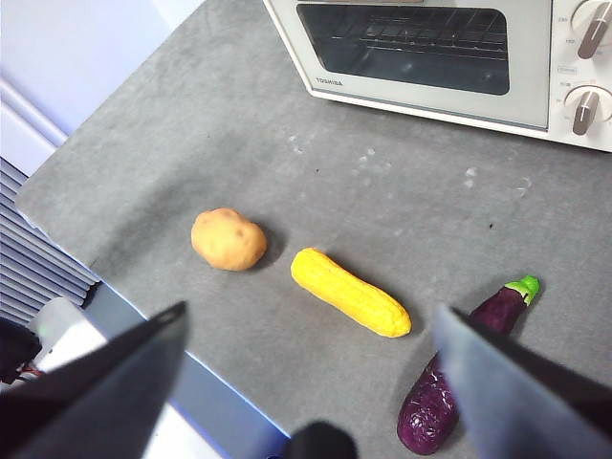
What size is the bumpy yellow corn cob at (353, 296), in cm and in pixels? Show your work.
Actual size ≈ 12.7 cm
Opposite edges: (294, 259), (409, 331)
Size in the image = √((409 - 294)² + (331 - 259)²) = 136 px
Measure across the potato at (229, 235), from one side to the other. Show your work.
Actual size ≈ 6.2 cm
Opposite edges: (210, 265), (242, 216)
Size in the image = √((242 - 210)² + (265 - 216)²) = 59 px
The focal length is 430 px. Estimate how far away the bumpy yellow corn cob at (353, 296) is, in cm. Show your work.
Depth = focal length · actual size / size in the image = 430 · 12.7 / 136 = 40.2 cm
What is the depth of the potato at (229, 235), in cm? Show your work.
Depth = focal length · actual size / size in the image = 430 · 6.2 / 59 = 45.2 cm
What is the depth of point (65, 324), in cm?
54.5
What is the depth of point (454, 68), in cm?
39.7
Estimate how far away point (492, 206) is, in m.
0.41
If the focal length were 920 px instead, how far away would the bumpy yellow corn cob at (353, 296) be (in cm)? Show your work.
Depth = focal length · actual size / size in the image = 920 · 12.7 / 136 = 85.9 cm
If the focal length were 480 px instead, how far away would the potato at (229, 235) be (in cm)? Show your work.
Depth = focal length · actual size / size in the image = 480 · 6.2 / 59 = 50.4 cm
